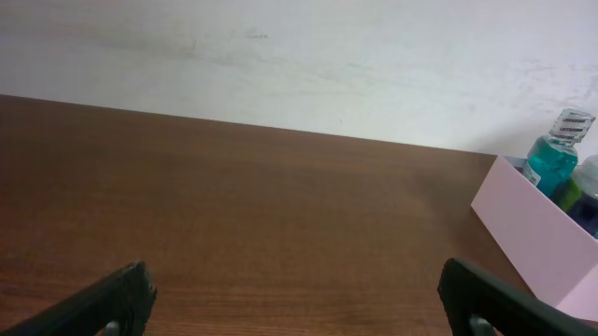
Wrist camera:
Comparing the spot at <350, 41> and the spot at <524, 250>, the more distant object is the spot at <350, 41>.
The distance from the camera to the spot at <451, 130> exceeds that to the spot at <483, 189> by 20.3 cm.
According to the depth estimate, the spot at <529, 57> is 57.8 cm from the camera.
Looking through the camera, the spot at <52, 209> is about 33.2 cm away.
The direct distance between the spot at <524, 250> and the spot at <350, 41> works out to 41.9 cm.
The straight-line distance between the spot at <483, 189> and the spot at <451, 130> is 23.9 cm.
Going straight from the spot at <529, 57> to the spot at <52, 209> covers 80.0 cm.
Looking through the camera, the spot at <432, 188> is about 49.8 cm away.
